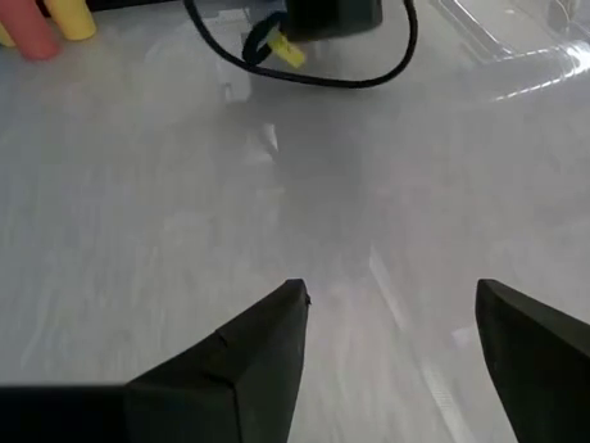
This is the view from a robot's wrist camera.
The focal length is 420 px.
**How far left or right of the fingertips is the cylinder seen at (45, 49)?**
Left by 26 cm.

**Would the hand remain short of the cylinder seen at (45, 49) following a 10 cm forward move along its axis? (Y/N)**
Y.

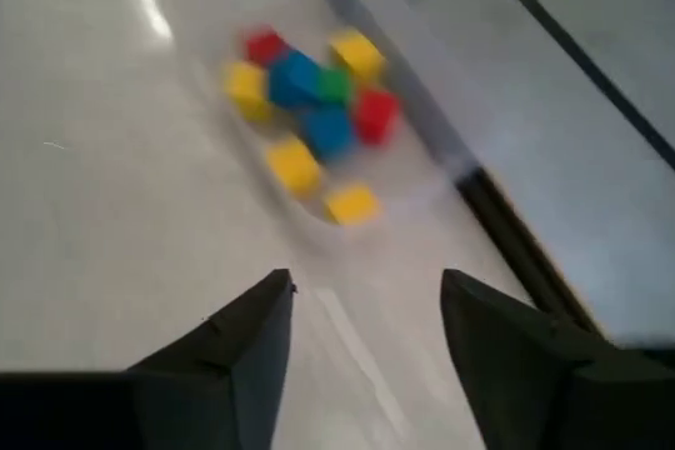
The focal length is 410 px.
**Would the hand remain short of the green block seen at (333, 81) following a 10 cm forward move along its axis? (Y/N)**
Y.

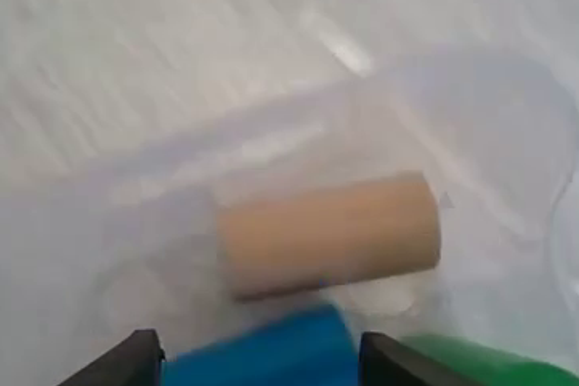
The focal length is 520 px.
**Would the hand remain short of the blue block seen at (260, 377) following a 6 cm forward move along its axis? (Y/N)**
N.

